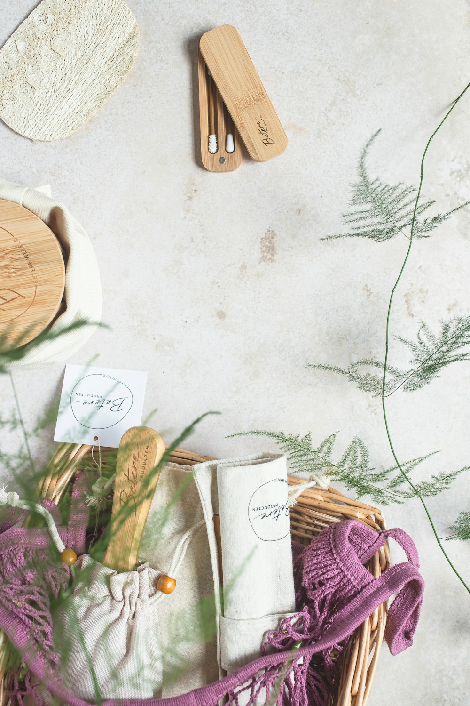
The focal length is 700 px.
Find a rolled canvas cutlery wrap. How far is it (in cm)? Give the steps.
Position in the image: (249, 551)
Endpoints: (247, 458), (251, 659)
Apparent span = √((251 − 247)² + (659 − 458)²) = 201 px
Actual span ≈ 12.5 cm
Depth = focal length × actual span / apparent span = 700 × 12.5 / 201 = 43.5 cm
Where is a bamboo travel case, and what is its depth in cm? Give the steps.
Position in the image: (233, 104)
Endpoints: (216, 28), (238, 164)
Apparent span = √((238 − 216)² + (164 − 28)²) = 138 px
Actual span ≈ 10.3 cm
Depth = focal length × actual span / apparent span = 700 × 10.3 / 138 = 52.2 cm
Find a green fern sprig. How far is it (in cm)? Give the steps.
Position in the image: (354, 467)
Endpoints: (232, 436), (445, 488)
Apparent span = √((445 − 232)² + (488 − 436)²) = 219 px
Actual span ≈ 16.4 cm
Depth = focal length × actual span / apparent span = 700 × 16.4 / 219 = 52.4 cm
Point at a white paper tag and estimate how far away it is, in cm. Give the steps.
Position in the image: (99, 405)
Endpoints: (56, 429), (146, 379)
Apparent span = √((146 − 56)² + (429 − 379)²) = 103 px
Actual span ≈ 7.7 cm
Depth = focal length × actual span / apparent span = 700 × 7.7 / 103 = 52.3 cm
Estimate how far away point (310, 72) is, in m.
0.529
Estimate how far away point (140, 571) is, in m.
0.443
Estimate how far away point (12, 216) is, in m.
0.460
